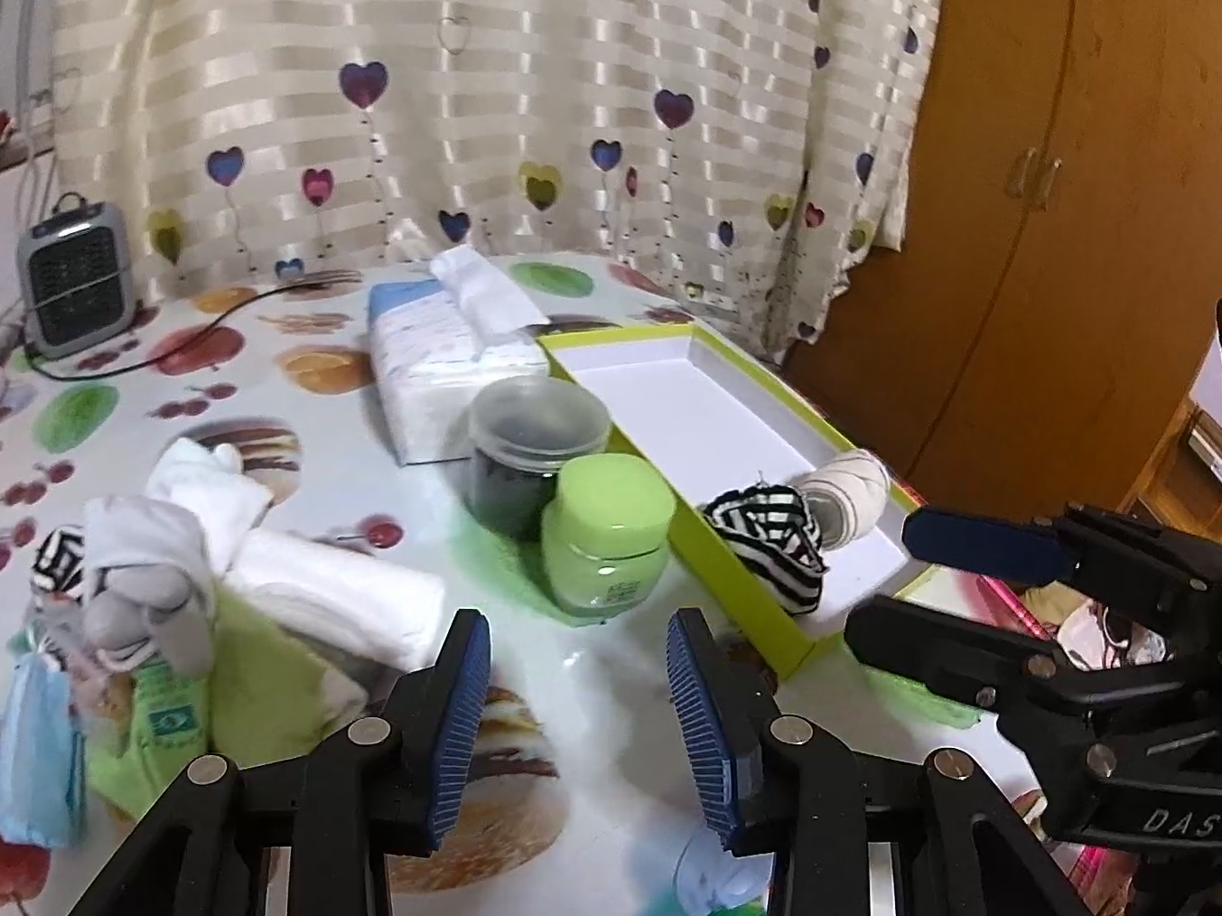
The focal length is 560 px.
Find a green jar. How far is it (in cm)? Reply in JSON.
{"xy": [609, 531], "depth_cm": 21.9}
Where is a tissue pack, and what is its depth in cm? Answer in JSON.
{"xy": [446, 355], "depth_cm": 28.7}
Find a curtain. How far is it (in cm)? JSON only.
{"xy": [487, 66], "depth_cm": 54.9}
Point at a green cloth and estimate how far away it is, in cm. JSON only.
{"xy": [252, 698], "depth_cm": 16.4}
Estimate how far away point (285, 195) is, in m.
0.531
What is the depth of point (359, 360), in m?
0.399
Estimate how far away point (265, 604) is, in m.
0.206
